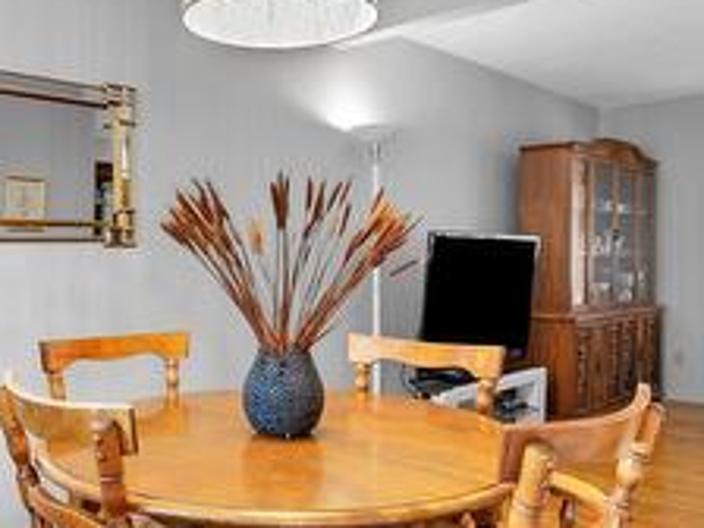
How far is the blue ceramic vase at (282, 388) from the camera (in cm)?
171.0
